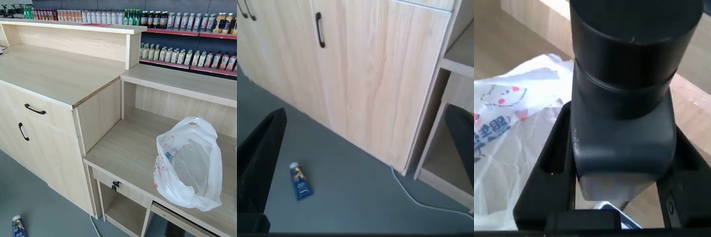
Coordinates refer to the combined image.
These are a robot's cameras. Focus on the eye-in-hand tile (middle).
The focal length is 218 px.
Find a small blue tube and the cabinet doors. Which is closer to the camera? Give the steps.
Small blue tube: pixel (301, 183), depth: about 105.6 cm
Cabinet doors: pixel (351, 73), depth: about 79.2 cm
Depths: 79.2 < 105.6
Answer: cabinet doors
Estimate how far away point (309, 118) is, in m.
1.31
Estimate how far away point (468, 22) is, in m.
0.63
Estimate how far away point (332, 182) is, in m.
1.09
